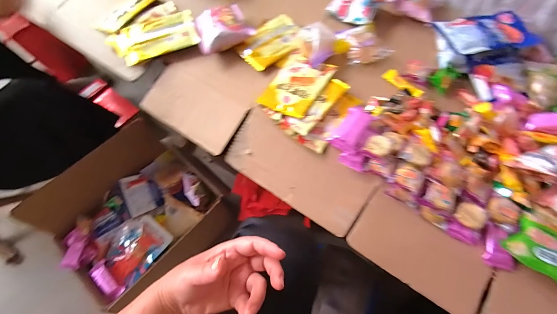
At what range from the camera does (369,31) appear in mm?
579

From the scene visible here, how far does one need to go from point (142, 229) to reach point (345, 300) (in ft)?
1.842

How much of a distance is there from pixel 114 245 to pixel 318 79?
0.666 meters

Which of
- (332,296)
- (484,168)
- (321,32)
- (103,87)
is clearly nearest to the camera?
(484,168)

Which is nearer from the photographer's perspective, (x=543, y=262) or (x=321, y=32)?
(x=543, y=262)

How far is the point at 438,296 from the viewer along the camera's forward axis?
0.425 meters

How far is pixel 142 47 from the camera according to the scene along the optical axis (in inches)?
22.64

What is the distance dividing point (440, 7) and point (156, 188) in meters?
0.892

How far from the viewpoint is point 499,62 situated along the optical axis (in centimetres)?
53.3

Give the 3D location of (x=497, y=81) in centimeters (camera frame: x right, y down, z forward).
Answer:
(43.7, -15.1, 52.5)

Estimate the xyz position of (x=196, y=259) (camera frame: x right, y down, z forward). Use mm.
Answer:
(-100, 125, 322)

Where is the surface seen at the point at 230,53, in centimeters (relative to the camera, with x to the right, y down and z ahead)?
(-10.8, -23.1, 58.7)

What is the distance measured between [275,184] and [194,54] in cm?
34.4

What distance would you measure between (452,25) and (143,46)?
2.199 feet

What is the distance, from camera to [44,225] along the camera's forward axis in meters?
0.620

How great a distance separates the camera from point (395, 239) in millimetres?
458

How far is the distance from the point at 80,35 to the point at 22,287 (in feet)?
2.689

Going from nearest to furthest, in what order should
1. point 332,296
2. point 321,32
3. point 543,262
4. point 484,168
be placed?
point 543,262 → point 484,168 → point 321,32 → point 332,296

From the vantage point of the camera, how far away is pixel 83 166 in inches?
25.01

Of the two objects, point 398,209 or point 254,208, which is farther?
point 254,208

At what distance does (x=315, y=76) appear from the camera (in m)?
0.549

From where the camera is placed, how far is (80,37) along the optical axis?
621mm
